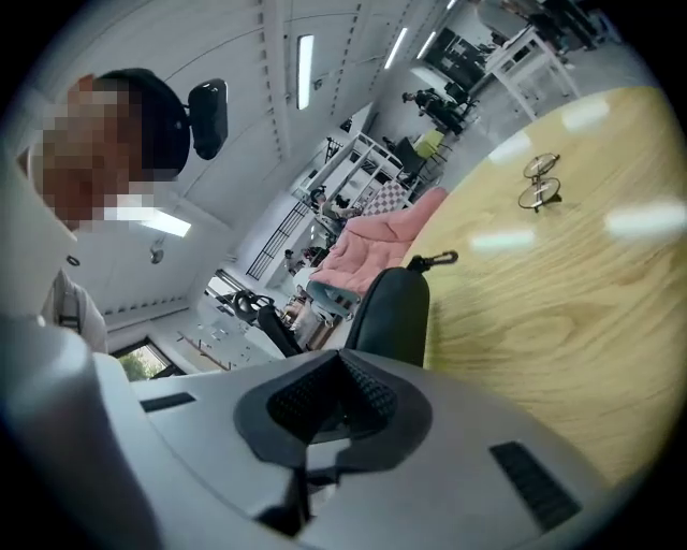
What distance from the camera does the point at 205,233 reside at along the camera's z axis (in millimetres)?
2317

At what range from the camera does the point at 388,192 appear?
2003 millimetres

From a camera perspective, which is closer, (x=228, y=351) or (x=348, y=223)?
(x=348, y=223)

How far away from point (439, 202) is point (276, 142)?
322.8 centimetres

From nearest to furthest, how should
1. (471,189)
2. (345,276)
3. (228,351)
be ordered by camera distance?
(471,189)
(345,276)
(228,351)

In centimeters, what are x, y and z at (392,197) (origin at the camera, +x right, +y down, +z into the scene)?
(67.9, -101.7, 201.8)

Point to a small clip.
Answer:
(440, 258)

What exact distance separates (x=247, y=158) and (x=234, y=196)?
73.0cm

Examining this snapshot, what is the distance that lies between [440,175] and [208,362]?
4.543 m

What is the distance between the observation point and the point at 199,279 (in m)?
2.808

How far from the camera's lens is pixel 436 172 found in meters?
2.798

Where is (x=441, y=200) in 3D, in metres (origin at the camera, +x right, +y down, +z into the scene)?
(0.545, -0.393, 0.758)

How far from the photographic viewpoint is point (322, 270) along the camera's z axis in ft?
3.219

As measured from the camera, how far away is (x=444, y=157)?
110.34 inches

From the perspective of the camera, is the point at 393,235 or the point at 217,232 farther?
the point at 217,232

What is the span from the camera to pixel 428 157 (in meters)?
2.599

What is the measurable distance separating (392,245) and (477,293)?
0.958 metres

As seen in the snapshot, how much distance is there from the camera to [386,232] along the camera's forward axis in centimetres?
107.6
